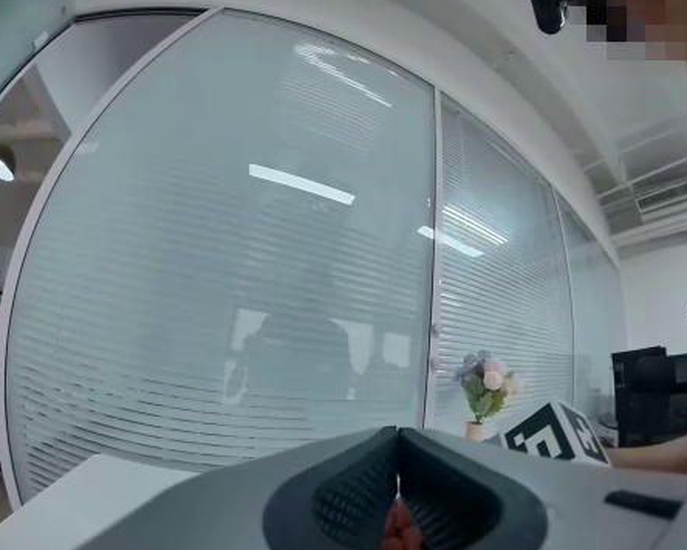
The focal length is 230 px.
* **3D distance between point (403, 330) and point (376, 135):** 64.7 cm.
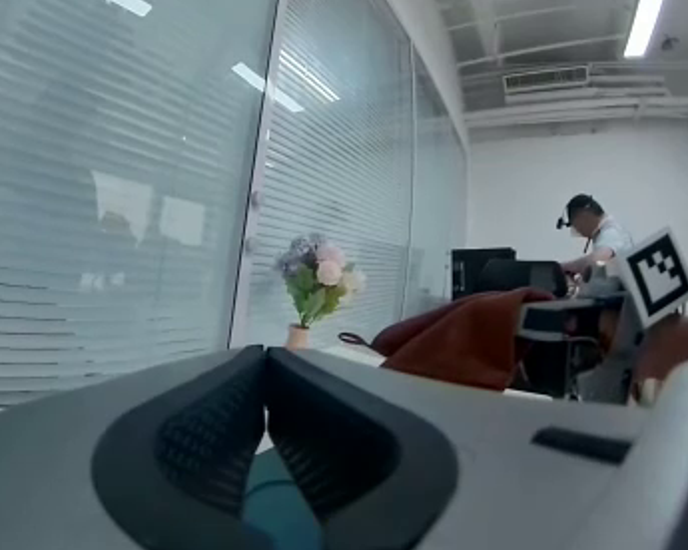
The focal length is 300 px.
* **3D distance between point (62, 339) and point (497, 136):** 401.6 cm.
